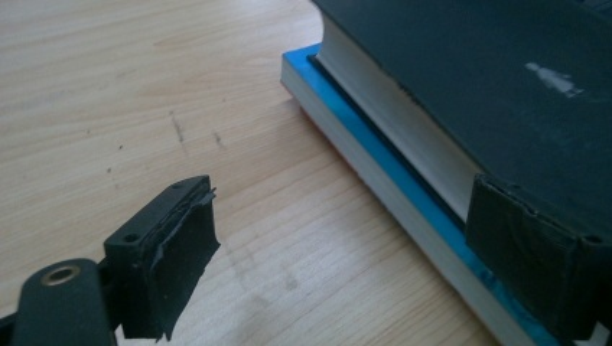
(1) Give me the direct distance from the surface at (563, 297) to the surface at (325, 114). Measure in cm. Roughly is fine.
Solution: Approximately 13 centimetres
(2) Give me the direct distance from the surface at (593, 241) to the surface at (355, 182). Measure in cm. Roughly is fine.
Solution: Approximately 13 centimetres
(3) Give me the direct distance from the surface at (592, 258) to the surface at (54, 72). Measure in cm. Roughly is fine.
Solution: Approximately 31 centimetres
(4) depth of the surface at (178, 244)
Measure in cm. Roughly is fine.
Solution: Approximately 8 centimetres
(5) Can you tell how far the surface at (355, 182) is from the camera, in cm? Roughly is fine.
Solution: Approximately 19 centimetres
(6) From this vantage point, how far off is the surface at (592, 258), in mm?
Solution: Approximately 60 millimetres
